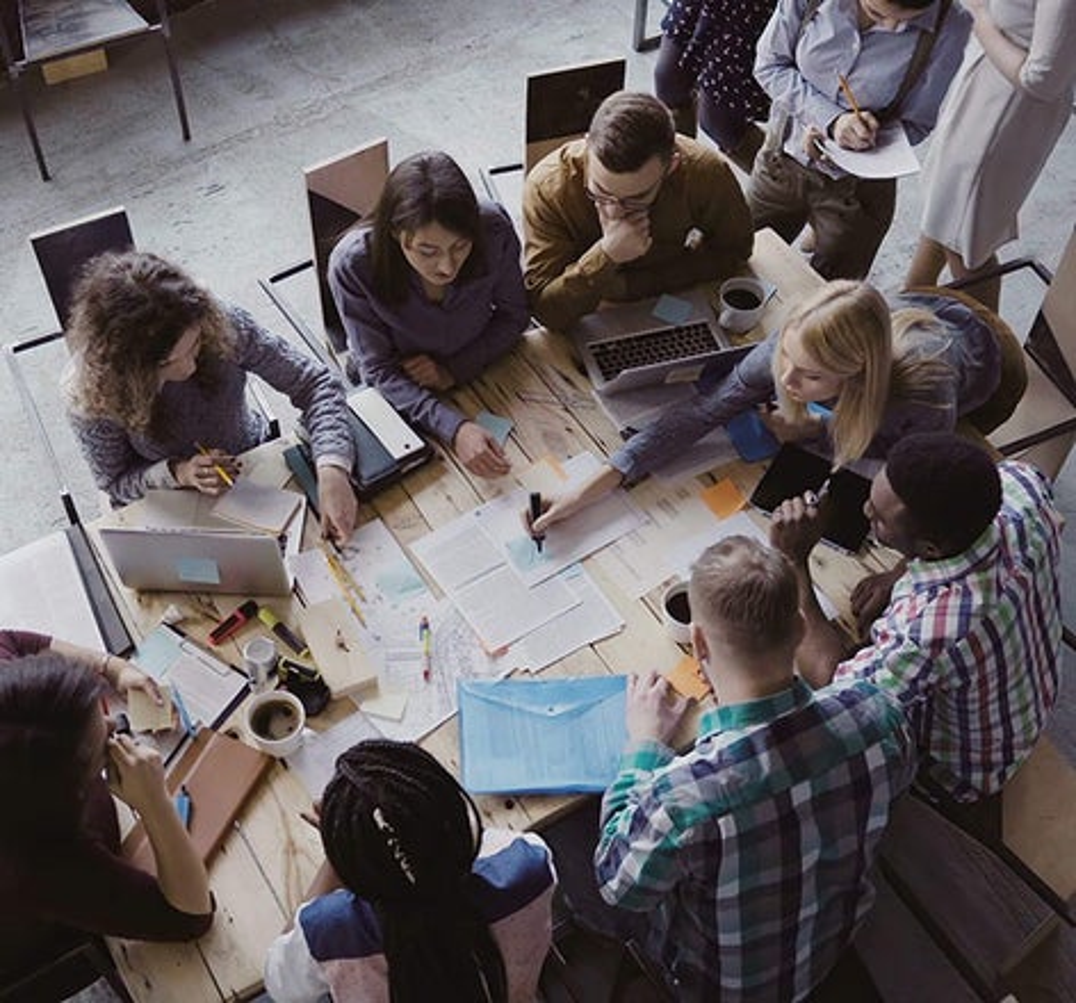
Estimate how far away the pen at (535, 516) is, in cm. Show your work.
Edge pixels: (535, 491), (538, 552)
Actual span across the view ≈ 12.1 cm
Apparent span = √((538 - 535)² + (552 - 491)²) = 61 px
Focal length ≈ 1130 px
Distance from the camera = focal length × actual span / apparent span = 1130 × 12.1 / 61 = 224.1 cm
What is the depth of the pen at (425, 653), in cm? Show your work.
Edge pixels: (425, 615), (425, 682)
Actual span across the view ≈ 12.3 cm
Apparent span = 682 - 615 = 67 px
Distance from the camera = focal length × actual span / apparent span = 1130 × 12.3 / 67 = 207.4 cm
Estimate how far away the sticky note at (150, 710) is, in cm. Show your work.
Edge pixels: (126, 710), (173, 710)
Actual span across the view ≈ 8.1 cm
Apparent span = 173 - 126 = 47 px
Distance from the camera = focal length × actual span / apparent span = 1130 × 8.1 / 47 = 194.7 cm
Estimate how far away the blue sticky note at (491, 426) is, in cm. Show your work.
Edge pixels: (478, 413), (506, 443)
Actual span across the view ≈ 8.9 cm
Apparent span = √((506 - 478)² + (443 - 413)²) = 41 px
Distance from the camera = focal length × actual span / apparent span = 1130 × 8.9 / 41 = 245.3 cm
